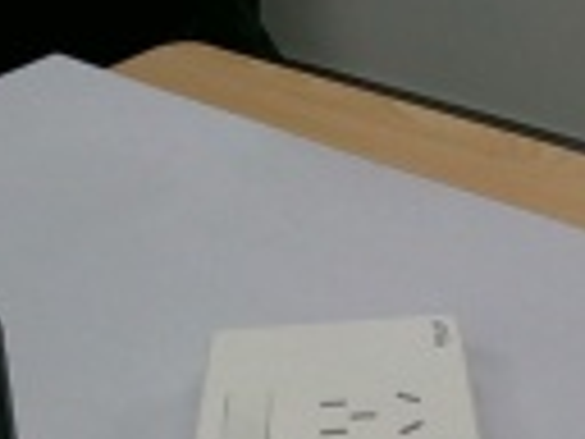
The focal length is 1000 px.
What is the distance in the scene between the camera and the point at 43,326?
0.40 m

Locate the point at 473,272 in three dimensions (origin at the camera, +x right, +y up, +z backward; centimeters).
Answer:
(7.4, -2.2, -40.0)

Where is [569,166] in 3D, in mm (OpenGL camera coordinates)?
(144, 27, -506)

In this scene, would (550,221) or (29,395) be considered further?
(550,221)

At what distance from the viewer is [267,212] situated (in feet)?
1.50

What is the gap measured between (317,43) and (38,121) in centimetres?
139.8

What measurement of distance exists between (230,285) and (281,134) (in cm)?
13.5

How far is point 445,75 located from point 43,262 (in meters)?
1.40

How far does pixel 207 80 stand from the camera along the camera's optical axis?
642mm

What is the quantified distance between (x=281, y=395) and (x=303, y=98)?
0.32 meters

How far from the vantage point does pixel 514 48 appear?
163.9cm

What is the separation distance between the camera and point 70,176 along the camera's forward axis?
1.657 feet

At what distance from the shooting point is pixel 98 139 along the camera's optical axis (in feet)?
1.77

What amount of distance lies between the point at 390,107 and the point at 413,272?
0.20m

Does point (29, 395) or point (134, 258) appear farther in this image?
point (134, 258)

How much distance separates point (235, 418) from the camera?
0.30 metres

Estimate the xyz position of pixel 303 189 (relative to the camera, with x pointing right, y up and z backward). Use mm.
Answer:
(6, 13, -470)

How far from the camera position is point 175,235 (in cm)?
44.7

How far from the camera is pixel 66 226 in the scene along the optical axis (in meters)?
0.47

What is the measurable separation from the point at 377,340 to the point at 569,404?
0.227 ft
